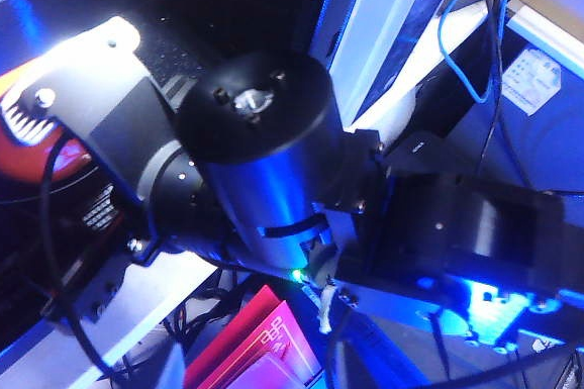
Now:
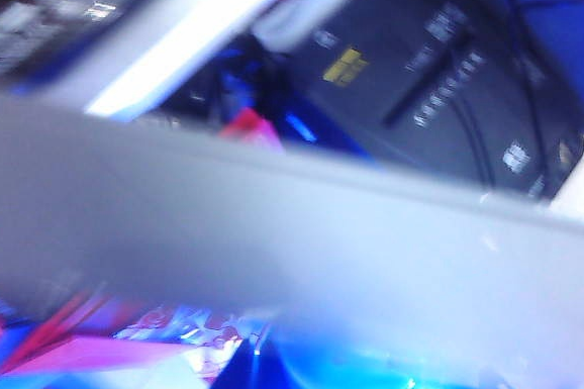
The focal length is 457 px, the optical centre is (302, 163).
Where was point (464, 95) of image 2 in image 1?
hidden
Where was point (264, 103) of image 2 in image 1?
hidden
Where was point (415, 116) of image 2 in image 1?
hidden
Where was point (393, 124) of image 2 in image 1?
hidden
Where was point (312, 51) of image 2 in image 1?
hidden
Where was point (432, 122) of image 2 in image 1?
hidden
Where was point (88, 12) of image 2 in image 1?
hidden
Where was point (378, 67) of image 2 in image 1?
hidden
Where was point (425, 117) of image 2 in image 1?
hidden
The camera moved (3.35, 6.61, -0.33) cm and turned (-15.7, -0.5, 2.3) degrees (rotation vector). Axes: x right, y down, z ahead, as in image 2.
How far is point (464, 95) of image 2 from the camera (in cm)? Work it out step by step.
Match in image 1: hidden, so can't triangulate
Estimated depth ~ 69.3 cm
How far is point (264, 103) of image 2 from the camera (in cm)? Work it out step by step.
Match in image 1: hidden, so can't triangulate
Estimated depth ~ 77.2 cm
